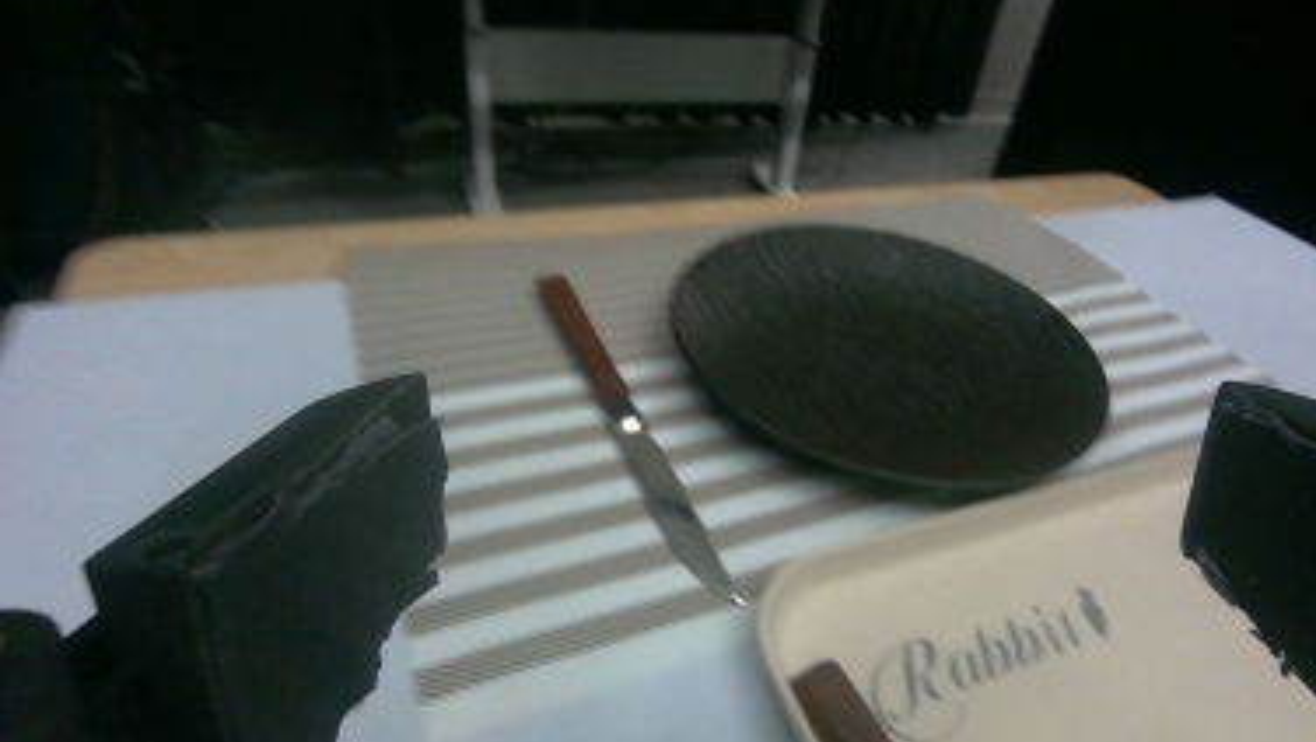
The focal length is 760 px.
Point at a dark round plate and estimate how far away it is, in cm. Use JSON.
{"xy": [880, 351], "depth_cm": 37.5}
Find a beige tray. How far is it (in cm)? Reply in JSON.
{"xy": [1034, 705], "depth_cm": 23.8}
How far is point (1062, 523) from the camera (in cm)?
30.3
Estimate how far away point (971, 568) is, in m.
0.278
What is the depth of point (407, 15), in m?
1.756
